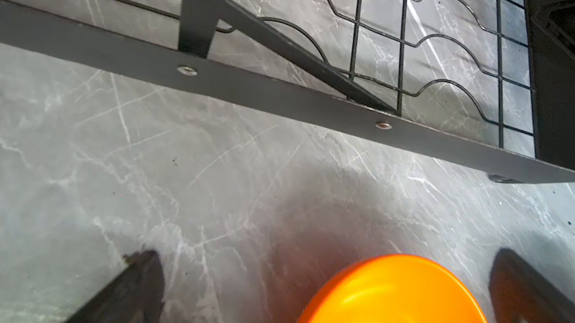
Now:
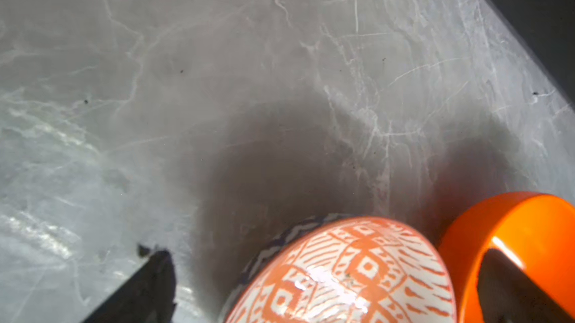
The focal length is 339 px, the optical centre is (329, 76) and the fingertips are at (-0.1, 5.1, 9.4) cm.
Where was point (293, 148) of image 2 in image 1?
[57, 313]
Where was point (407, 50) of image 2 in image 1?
[206, 138]
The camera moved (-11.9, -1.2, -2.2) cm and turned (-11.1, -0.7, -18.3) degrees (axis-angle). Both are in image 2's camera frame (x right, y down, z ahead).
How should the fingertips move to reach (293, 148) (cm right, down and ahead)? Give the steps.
Match in image 1: (57, 313)
Lens distortion: small
With the camera's turn undone = (57, 313) rotated by (11.1, 0.7, 18.3) degrees = (40, 141)
Shift in x = 40 - 293 = -253 px
Pixels from centre = 40 - 329 = -289 px
Depth = (focal length * move right - pixels from centre * move ahead) / shift = (339 * (-11.9) - (-289) * (-2.2)) / (-253) = (-4034.1 - 635.8) / (-253) = -4669.9 / (-253) = 18.5 cm
Right of the camera: about -2.0 cm
Down from the camera: about 3.7 cm
Offset = (right, down, depth) - fingertips = (-2.0, 3.7, 18.5) - (-0.1, 5.1, 9.4) = (-1.9, -1.4, 9.1) cm
Would closing now pinch that exact spot? no
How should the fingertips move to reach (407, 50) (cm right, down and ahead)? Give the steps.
Match in image 1: (206, 138)
Lens distortion: small
With the camera's turn undone = (206, 138) rotated by (11.1, 0.7, 18.3) degrees = (209, 32)
Shift in x = 209 - 407 = -198 px
Pixels from centre = 209 - 329 = -120 px
Depth = (focal length * move right - pixels from centre * move ahead) / shift = (339 * (-11.9) - (-120) * (-2.2)) / (-198) = (-4034.1 - 264) / (-198) = -4298.1 / (-198) = 21.7 cm
Right of the camera = (x - centre x) * depth / focal length = (407 - 329) * 21.7 / 339 = 5.0 cm
Down from the camera = (y - centre y) * depth / focal length = (50 - 76) * 21.7 / 339 = -1.7 cm
Offset = (right, down, depth) - fingertips = (5.0, -1.7, 21.7) - (-0.1, 5.1, 9.4) = (5.1, -6.8, 12.3) cm
Would closing now pinch that exact spot? no
